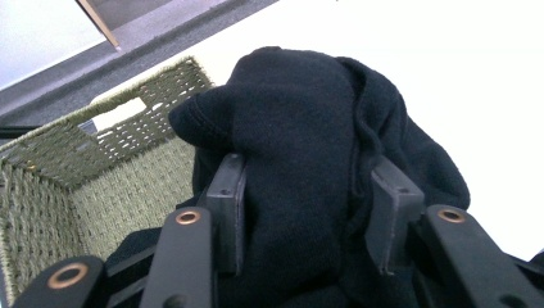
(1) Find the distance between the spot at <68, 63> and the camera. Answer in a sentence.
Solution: The camera sees the spot at <68, 63> at a depth of 1357 mm.
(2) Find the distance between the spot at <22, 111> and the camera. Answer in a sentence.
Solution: The camera sees the spot at <22, 111> at a depth of 1252 mm.
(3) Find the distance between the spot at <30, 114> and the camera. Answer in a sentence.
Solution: The camera sees the spot at <30, 114> at a depth of 1242 mm.
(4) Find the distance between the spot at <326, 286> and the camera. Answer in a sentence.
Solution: The camera sees the spot at <326, 286> at a depth of 83 mm.
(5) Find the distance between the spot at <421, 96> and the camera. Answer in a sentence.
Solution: The camera sees the spot at <421, 96> at a depth of 435 mm.
